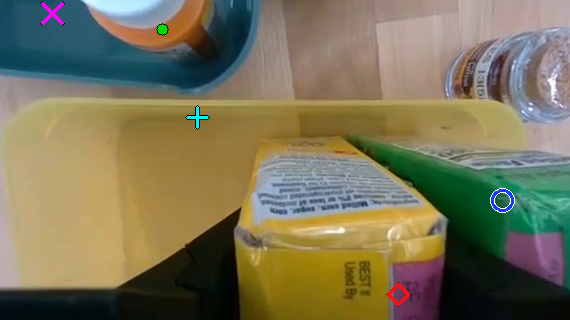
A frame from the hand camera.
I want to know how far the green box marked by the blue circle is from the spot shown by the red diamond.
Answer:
3.2 centimeters
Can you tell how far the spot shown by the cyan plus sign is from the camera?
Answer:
18.0 centimeters
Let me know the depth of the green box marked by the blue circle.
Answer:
7.2 centimeters
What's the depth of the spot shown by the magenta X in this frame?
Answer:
16.4 centimeters
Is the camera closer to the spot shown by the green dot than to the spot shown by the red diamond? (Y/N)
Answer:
N
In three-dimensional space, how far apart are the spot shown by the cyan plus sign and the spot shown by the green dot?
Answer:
8.9 centimeters
